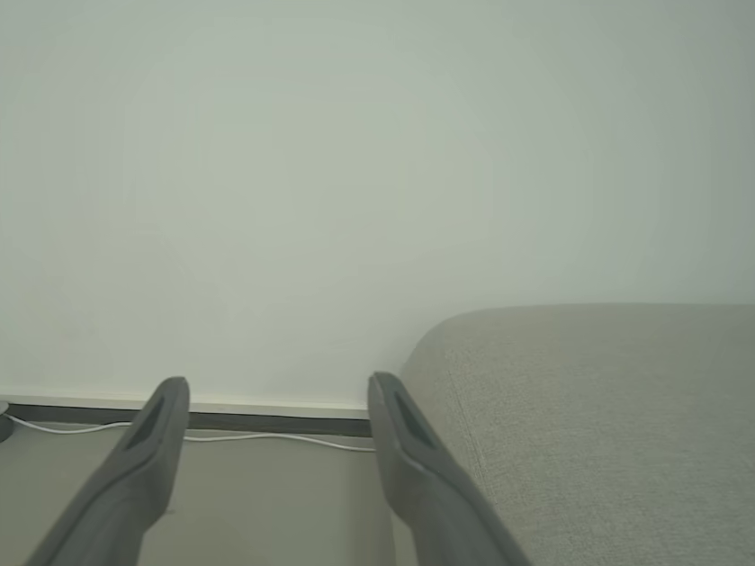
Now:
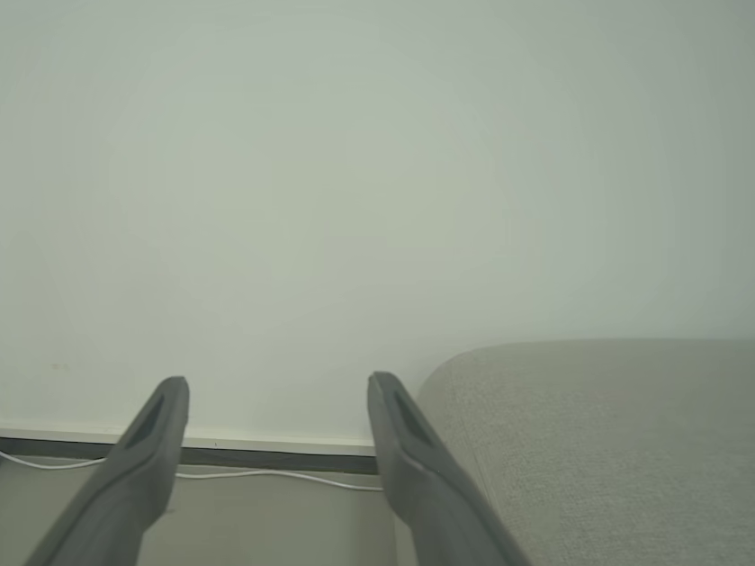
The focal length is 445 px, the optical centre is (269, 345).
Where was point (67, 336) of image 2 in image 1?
[80, 305]
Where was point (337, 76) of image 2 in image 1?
[338, 54]
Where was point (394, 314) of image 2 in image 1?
[390, 283]
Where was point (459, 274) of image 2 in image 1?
[451, 245]
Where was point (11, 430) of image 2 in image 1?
[25, 397]
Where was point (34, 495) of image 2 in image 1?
[49, 457]
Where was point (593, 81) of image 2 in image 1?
[578, 61]
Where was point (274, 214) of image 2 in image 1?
[278, 187]
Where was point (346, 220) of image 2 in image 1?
[346, 192]
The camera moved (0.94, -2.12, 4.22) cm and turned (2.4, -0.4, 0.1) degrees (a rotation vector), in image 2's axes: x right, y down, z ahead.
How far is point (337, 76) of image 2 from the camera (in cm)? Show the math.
In image 1: (338, 54)
Lens distortion: small
Corrected for the turn = (338, 54) rotated by (-2.4, 0.4, -0.1) degrees = (339, 80)
Parallax in y = 80 - 76 = 4 px, too small to triangulate
Depth by eye ≈ 48.8 cm
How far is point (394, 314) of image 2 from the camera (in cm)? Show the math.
In image 1: (390, 283)
Lens distortion: small
Corrected for the turn = (390, 283) rotated by (-2.4, 0.4, -0.1) degrees = (393, 302)
Parallax in y = 302 - 314 = -12 px
Pixels from centre = 302 - 345 = -43 px
Depth = (focal length · move down - pixels from centre · move ahead) / parallax = (445 · (-2.12) - (-43) · 4.22) / (-12) = (-943.4 - (-181.46)) / (-12) = -761.94 / (-12) = 63.5 cm
